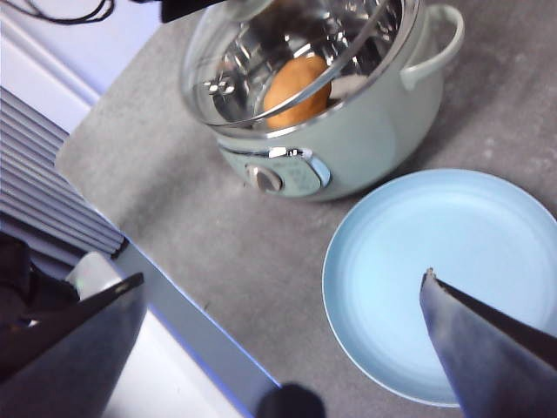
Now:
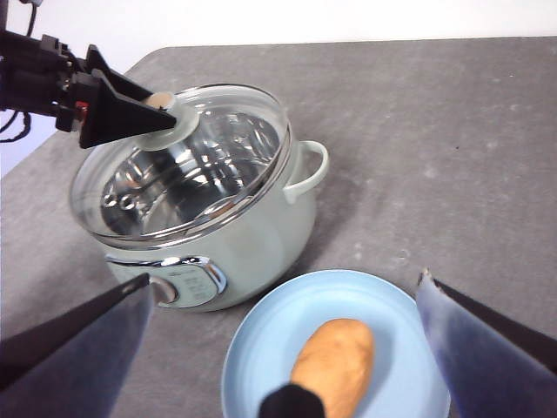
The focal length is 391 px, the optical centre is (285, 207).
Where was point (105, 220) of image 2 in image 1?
[217, 108]
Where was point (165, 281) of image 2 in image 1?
[271, 171]
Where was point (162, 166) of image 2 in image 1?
[270, 46]
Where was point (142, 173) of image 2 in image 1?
[250, 55]
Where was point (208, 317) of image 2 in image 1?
[314, 206]
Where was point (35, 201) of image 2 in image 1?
[162, 81]
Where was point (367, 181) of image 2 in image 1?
[516, 58]
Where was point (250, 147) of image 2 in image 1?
[366, 16]
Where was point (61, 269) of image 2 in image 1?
[187, 149]
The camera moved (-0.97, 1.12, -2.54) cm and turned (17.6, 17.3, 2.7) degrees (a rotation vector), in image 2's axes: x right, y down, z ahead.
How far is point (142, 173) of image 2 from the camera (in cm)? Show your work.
Same point in image 1: (250, 55)
Lens distortion: small
Corrected for the turn = (250, 55) rotated by (-17.6, -17.3, -2.7) degrees = (125, 181)
Parallax in x = 125 − 142 = -17 px
Pixels from centre = 125 − 285 = -160 px
Depth = (focal length × move right − pixels from centre × move ahead) / parallax = (391 × (-0.97) − (-160) × (-2.54)) / (-17) = (-379.27 − 406.4) / (-17) = -785.67 / (-17) = 46.2 cm
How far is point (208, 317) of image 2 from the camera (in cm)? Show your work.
Same point in image 1: (314, 206)
Lens distortion: small
Corrected for the turn = (314, 206) rotated by (-17.6, -17.3, -2.7) degrees = (195, 334)
Parallax in y = 334 − 317 = 17 px
Pixels from centre = 334 − 207 = 127 px
Depth = (focal length × move down − pixels from centre × move ahead) / parallax = (391 × 1.12 − 127 × (-2.54)) / 17 = (437.92 − (-322.58)) / 17 = 760.5 / 17 = 44.7 cm
